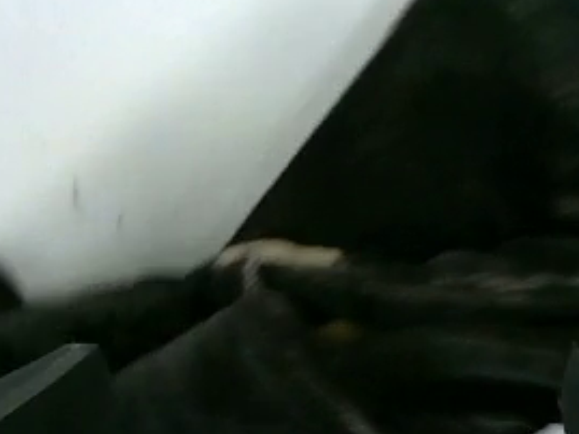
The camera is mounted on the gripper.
Measured from the camera, the farther of point (x=52, y=18) and point (x=562, y=325) is point (x=52, y=18).
Relative to the camera, point (x=345, y=282) sits at a depth of 0.225m.
Of the two, point (x=319, y=364) and point (x=291, y=56), the one nearest the camera is point (x=319, y=364).
The camera is separated from point (x=194, y=241) by 0.276m.
In camera coordinates, point (x=46, y=331) has a depth of 0.270m.
A straight line from point (x=46, y=331) to point (x=291, y=56) would be 0.115m long.
